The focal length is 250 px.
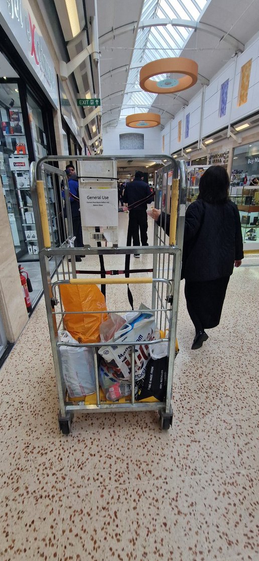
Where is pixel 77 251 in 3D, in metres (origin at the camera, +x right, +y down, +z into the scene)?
(-0.22, -0.13, 1.08)

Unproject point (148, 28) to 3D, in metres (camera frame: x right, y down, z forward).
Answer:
(0.85, -11.17, 11.10)

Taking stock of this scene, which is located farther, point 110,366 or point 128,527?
point 110,366

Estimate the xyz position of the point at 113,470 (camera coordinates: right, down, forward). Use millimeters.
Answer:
(-79, 940, 1267)

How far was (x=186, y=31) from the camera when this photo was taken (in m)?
10.1

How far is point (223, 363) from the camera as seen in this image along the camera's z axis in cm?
202

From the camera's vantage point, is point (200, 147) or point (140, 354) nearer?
point (140, 354)

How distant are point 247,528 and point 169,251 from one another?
120 centimetres

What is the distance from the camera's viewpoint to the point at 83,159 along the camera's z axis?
1079mm

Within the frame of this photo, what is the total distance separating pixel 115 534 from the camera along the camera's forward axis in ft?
3.39

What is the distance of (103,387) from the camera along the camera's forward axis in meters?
1.45

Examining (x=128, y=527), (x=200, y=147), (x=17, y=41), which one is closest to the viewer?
(x=128, y=527)

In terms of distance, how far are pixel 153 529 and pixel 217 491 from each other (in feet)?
1.10

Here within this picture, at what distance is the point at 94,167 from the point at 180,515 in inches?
59.9

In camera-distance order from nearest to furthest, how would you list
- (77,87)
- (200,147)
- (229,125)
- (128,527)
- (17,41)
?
(128,527)
(17,41)
(77,87)
(229,125)
(200,147)

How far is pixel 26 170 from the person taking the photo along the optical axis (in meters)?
3.80

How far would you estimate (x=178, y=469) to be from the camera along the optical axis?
127cm

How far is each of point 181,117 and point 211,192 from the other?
17182 millimetres

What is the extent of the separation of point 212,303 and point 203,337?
1.07ft

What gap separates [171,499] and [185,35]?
47.5ft

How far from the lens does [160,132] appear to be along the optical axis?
22.5 metres

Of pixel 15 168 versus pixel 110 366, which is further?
pixel 15 168

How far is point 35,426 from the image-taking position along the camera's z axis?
1506 mm
